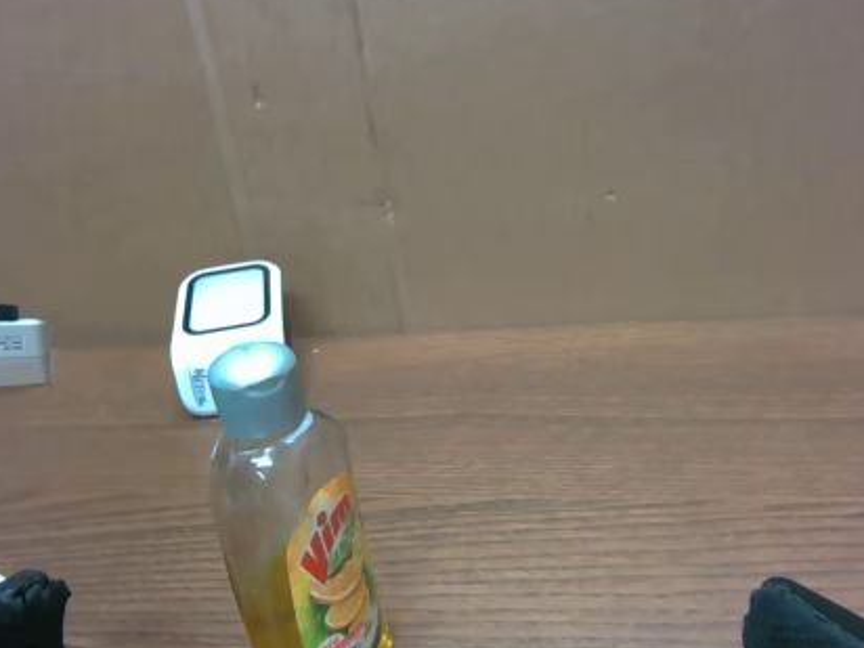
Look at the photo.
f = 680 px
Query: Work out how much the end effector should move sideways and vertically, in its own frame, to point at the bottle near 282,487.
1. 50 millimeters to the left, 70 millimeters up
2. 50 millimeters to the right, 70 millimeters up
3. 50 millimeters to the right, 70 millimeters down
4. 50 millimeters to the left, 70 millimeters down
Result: 4. 50 millimeters to the left, 70 millimeters down
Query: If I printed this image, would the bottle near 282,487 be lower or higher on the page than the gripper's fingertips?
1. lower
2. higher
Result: 2. higher
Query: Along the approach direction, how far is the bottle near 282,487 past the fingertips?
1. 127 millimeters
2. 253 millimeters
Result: 1. 127 millimeters
